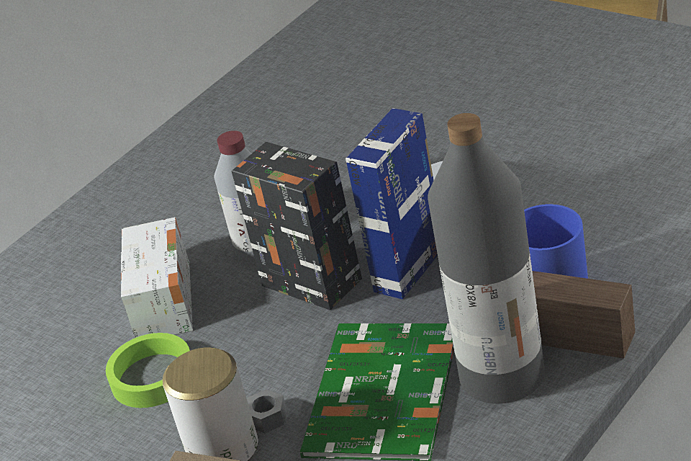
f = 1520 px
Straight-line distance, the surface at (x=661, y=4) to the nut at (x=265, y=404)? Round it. 1.4 meters.
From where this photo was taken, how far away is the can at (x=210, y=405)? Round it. 1.5 meters.
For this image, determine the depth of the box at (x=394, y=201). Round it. 1.6 meters.
